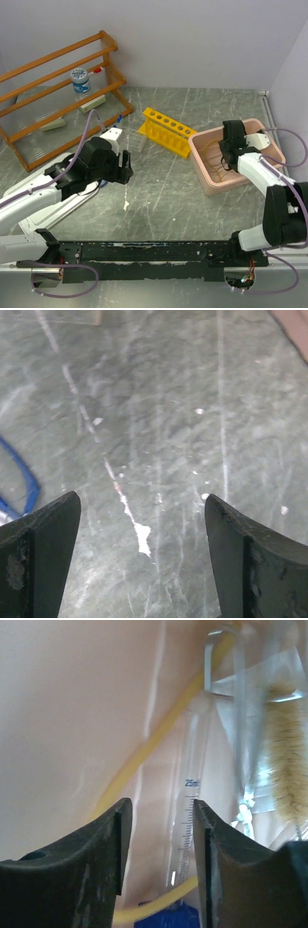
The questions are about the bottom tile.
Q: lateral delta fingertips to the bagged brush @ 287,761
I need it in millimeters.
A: right: 82
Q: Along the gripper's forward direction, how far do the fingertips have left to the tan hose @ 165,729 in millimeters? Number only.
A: 68
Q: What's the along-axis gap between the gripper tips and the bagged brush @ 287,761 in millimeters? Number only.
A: 43
